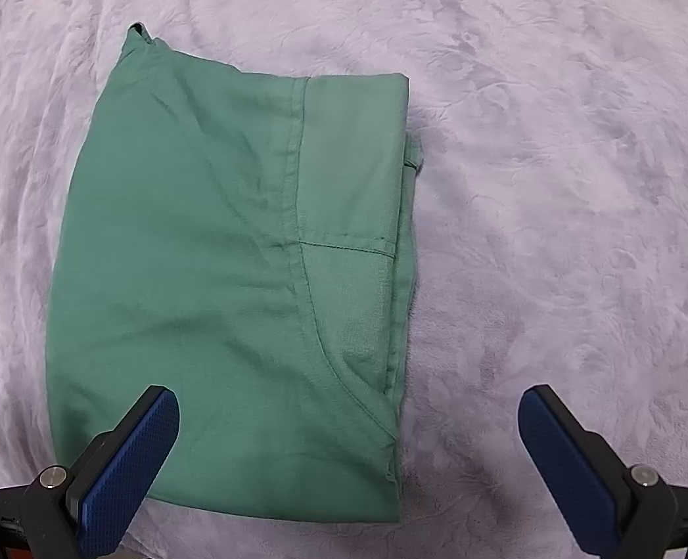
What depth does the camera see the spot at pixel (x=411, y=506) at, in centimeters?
approximately 21.9 cm
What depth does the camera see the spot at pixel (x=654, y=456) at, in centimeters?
approximately 19.9 cm
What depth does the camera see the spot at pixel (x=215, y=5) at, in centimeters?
approximately 31.7 cm
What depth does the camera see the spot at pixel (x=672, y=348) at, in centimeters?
approximately 21.3 cm
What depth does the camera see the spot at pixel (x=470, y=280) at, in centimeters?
approximately 23.5 cm
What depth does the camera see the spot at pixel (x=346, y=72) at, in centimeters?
approximately 28.3 cm
